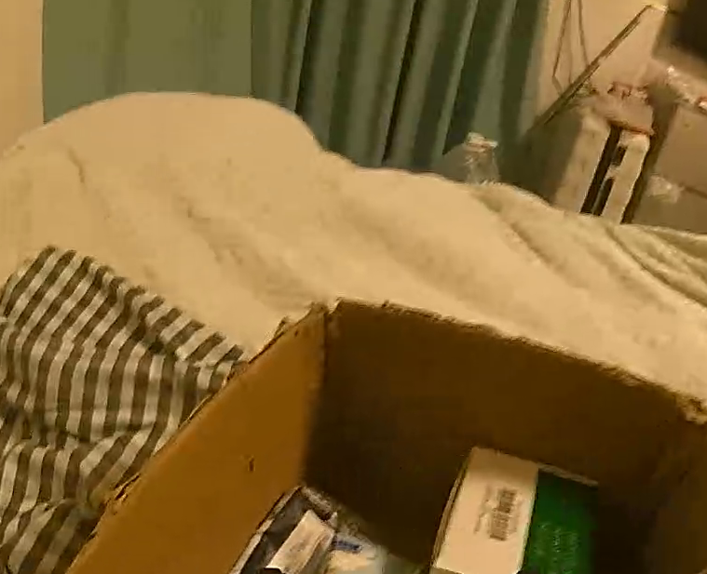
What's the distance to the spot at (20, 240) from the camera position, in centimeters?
45.0 cm or so.
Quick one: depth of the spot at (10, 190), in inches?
Somewhere near 19.8 in.
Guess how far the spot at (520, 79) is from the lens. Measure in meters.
The spot at (520, 79) sits about 2.095 m away.
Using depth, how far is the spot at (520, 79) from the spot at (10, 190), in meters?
Roughly 1.997 m.
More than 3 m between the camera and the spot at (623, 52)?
No.
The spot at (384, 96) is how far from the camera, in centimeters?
Estimated at 231.0 cm.
